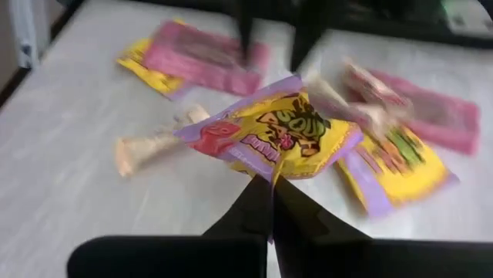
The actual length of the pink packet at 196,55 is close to 12.1 cm.
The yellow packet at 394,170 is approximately 4.9 cm in width.
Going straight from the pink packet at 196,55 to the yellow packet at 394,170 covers 20.7 cm.
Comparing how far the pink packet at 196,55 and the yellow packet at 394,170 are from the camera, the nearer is the yellow packet.
